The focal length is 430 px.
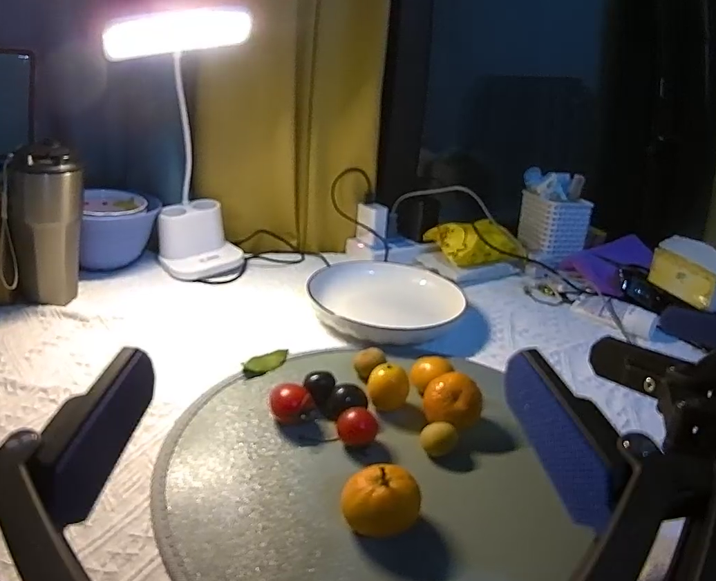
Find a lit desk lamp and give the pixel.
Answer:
[191, 146]

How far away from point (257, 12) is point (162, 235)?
313 millimetres

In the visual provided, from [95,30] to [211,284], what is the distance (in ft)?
1.28

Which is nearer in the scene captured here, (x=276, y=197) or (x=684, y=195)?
(x=276, y=197)

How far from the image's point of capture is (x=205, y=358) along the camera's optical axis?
35.6 cm

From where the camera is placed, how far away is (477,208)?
0.68 m

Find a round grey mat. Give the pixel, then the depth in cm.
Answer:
(260, 562), 18.6 cm

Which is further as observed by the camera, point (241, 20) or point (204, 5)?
point (204, 5)

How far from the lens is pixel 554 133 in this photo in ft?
2.74

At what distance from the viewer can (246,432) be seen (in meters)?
0.28

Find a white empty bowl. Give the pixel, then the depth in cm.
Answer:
(387,302), 49.7 cm

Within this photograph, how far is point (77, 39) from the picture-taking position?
0.41 metres

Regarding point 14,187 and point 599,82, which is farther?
point 599,82

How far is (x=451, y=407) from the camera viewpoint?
0.29 metres

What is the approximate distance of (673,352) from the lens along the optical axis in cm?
41.0

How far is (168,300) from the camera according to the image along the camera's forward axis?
440 millimetres

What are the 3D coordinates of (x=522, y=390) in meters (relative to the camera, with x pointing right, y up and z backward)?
(0.044, -0.028, -0.107)

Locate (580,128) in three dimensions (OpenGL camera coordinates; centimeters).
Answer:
(54.9, 37.3, -87.3)

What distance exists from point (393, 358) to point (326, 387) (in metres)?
0.10

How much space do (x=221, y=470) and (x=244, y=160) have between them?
1.404 ft
